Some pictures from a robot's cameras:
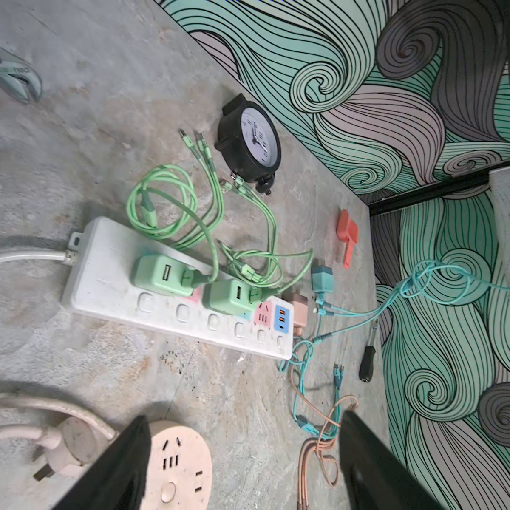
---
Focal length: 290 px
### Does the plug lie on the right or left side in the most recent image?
left

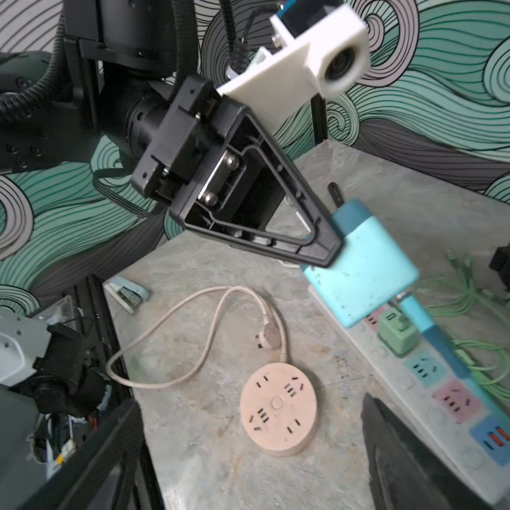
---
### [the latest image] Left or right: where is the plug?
right

